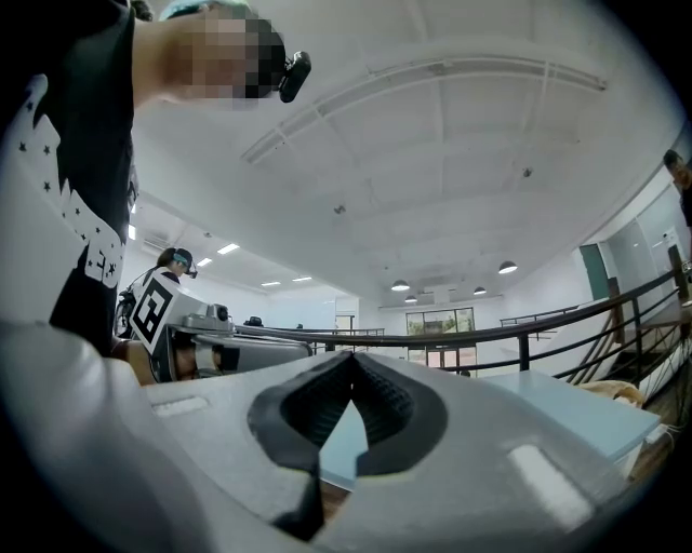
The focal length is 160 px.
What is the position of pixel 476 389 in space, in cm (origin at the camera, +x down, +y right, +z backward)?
(6.5, 6.9, -6.4)

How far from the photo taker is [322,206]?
381.4 centimetres

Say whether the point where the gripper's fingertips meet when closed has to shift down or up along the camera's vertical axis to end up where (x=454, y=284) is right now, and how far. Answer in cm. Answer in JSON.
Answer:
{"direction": "down", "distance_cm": 58.2}

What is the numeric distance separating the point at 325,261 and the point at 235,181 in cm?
271.4

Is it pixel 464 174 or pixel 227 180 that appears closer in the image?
pixel 227 180

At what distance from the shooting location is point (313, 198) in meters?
3.48

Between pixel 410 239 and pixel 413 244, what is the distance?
13.13 inches

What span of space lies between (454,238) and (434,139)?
11.196ft

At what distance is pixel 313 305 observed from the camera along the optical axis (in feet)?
22.34

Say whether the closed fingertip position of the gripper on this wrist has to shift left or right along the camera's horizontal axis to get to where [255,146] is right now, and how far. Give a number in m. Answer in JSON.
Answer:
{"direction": "left", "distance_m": 1.441}

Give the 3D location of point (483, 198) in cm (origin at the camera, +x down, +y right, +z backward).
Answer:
(-179.7, 330.1, -315.1)

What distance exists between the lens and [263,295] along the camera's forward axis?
7.41 m

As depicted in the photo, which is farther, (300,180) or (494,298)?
(494,298)

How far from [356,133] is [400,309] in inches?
286.86

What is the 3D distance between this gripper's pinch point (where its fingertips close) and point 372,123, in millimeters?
3007

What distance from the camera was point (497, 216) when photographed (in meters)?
3.55

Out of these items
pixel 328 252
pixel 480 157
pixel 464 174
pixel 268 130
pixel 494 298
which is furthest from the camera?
pixel 494 298

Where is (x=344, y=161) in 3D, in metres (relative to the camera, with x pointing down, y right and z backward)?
(-2.007, -0.099, -2.656)

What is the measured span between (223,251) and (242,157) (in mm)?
2896

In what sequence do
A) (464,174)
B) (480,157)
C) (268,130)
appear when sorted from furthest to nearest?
(464,174), (480,157), (268,130)

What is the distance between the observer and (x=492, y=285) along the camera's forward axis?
615.4 cm

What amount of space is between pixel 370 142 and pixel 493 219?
13.507 feet

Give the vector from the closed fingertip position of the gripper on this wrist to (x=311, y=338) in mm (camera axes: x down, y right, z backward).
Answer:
(581, -347, -1334)

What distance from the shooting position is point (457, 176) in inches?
109.56

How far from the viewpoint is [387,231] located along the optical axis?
473.2 cm

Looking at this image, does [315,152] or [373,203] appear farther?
[373,203]

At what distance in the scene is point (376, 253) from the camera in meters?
5.87
